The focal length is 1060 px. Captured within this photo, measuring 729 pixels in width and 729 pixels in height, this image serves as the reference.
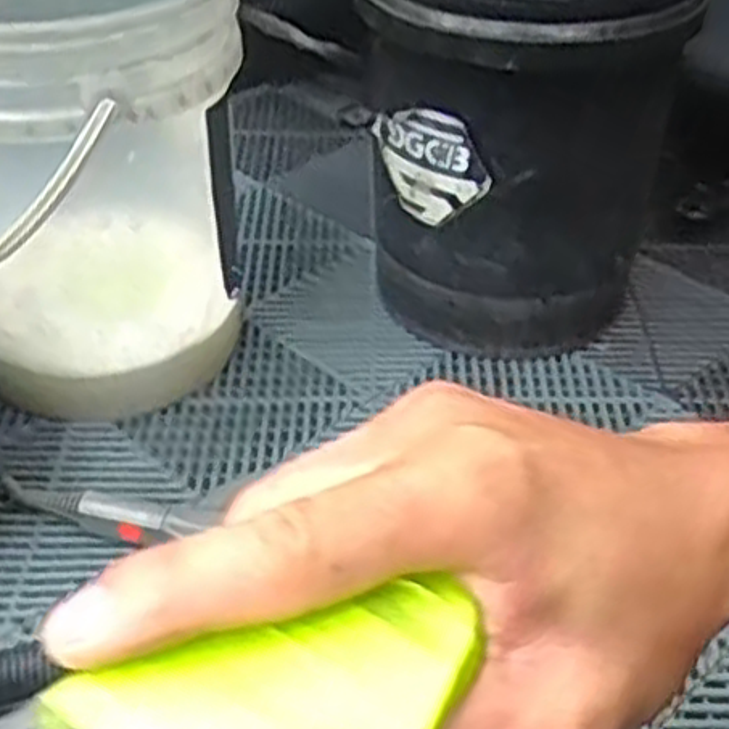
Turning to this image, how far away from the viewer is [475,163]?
89.0cm

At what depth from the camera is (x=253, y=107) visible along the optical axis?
1415mm

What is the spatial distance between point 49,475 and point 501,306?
0.428 m

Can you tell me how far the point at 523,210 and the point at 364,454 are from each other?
0.734 m

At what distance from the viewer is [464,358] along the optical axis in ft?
3.342

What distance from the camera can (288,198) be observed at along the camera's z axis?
123.6 cm

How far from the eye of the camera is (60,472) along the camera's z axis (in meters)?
0.909

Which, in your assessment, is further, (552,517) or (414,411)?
(414,411)

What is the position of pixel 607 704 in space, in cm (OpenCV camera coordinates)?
(5.0, 7.0, 21.5)

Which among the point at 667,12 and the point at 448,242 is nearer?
the point at 667,12

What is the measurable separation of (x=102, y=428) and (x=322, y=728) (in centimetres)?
80.5

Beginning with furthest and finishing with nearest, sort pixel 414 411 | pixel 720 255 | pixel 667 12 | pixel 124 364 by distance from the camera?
pixel 720 255 > pixel 124 364 > pixel 667 12 > pixel 414 411

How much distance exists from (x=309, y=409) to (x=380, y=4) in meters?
0.352

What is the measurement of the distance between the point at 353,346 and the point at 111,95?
1.151ft

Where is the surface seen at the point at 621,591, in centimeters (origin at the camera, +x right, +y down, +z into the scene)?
(5.4, 4.7, 21.8)

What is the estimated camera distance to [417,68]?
0.894 m

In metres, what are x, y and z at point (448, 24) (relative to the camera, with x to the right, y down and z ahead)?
(0.064, -0.258, 0.832)

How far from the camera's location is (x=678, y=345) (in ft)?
3.419

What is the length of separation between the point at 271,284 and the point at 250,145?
29.8 centimetres

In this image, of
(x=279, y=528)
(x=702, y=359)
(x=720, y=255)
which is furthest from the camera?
(x=720, y=255)

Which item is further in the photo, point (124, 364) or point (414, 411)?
point (124, 364)

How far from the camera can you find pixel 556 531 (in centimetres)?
21.2

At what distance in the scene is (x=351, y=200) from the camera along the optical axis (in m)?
1.222
